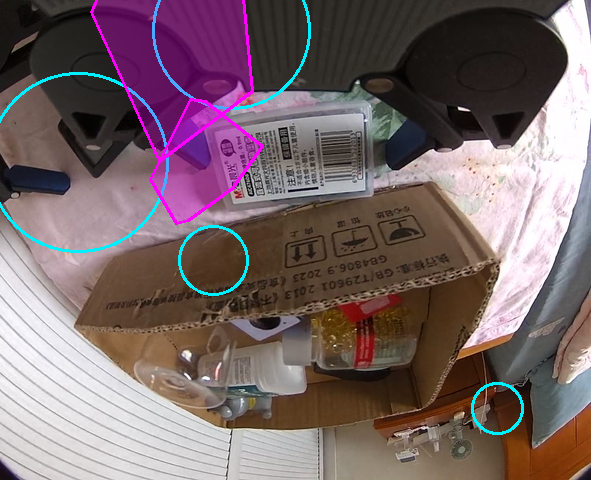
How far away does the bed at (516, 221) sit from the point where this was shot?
176 mm
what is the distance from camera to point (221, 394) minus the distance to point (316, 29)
77 mm
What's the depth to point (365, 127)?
133 mm
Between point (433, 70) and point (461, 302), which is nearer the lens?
Point (433, 70)
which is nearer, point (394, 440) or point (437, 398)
Point (437, 398)
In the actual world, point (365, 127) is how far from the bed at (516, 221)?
160 mm
